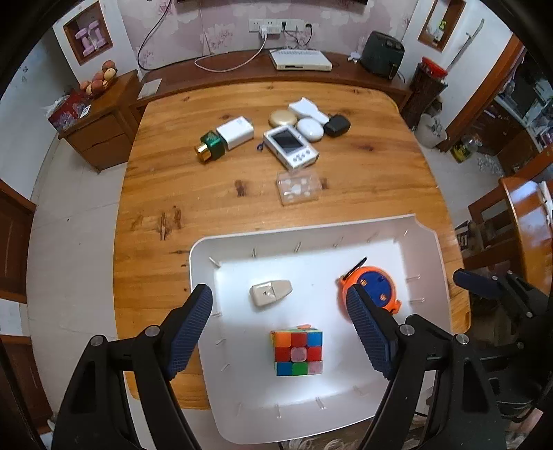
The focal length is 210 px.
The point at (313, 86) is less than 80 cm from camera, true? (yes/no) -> yes
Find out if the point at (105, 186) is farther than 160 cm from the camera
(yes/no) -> no
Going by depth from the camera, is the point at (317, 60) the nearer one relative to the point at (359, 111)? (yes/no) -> no
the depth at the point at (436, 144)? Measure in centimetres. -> 121.0
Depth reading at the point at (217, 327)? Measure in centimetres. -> 24.9
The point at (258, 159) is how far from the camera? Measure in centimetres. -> 35.0
